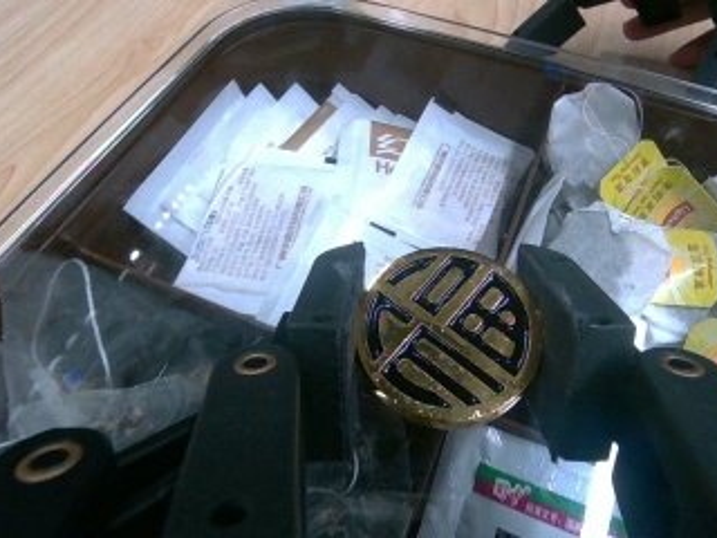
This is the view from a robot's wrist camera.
The point at (180, 279) — depth? In cm, please.
16.9 centimetres
quick q: the point at (429, 216) under 10 centimetres from the cam? Yes or no?
no
From the point at (180, 279), how far is the point at (187, 155)? In cm, please.
4.8 centimetres
